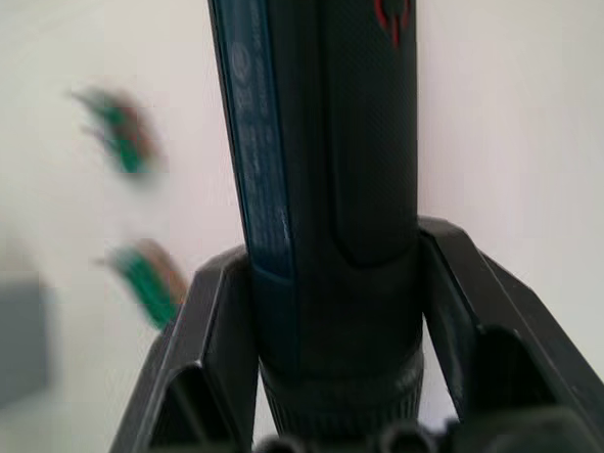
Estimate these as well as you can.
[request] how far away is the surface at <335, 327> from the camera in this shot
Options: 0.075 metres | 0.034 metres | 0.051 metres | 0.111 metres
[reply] 0.075 metres
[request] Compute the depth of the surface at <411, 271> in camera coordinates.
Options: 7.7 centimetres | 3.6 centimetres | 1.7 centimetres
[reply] 7.7 centimetres
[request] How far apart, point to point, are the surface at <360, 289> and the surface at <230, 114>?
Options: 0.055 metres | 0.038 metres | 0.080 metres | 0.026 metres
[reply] 0.038 metres
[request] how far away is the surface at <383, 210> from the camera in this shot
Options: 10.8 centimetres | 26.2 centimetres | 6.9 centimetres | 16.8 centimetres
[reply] 6.9 centimetres
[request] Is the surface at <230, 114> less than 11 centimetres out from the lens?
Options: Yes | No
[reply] Yes
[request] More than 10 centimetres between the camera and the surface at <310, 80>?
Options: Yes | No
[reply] No
